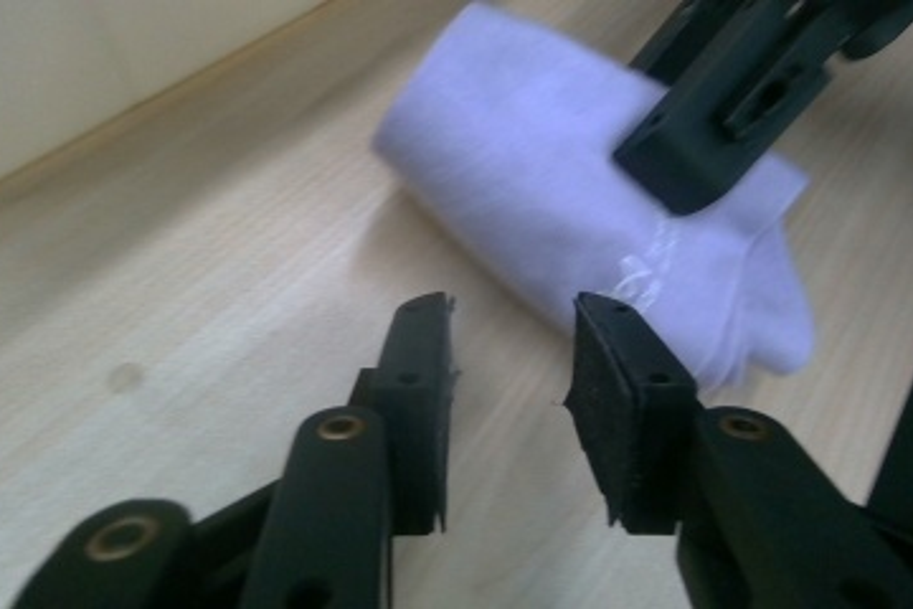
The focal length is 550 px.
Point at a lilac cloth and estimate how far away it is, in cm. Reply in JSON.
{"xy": [513, 115], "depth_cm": 11.3}
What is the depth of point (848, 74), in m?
0.212
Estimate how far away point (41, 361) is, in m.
0.106
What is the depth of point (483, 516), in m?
0.119
